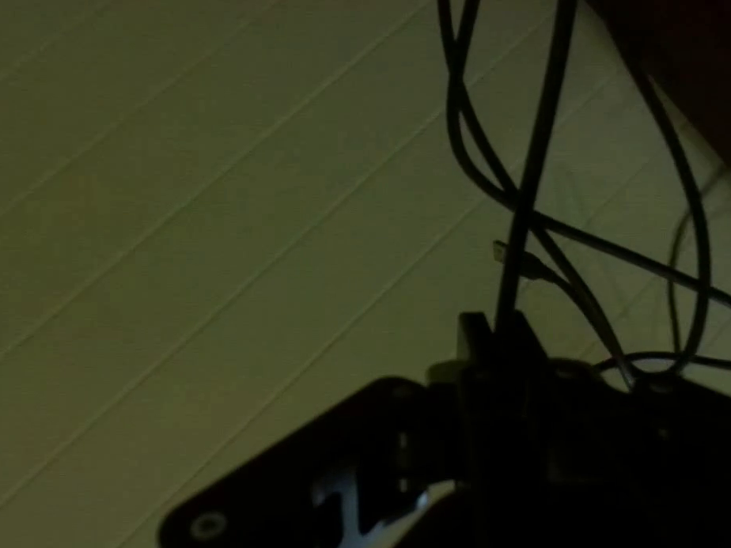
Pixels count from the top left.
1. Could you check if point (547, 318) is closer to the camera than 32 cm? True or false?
False
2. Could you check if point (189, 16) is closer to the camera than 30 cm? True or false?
False
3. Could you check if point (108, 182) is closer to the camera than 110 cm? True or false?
True
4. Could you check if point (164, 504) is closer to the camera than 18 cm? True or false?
False
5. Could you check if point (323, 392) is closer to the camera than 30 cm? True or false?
False
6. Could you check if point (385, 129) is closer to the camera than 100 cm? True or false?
True
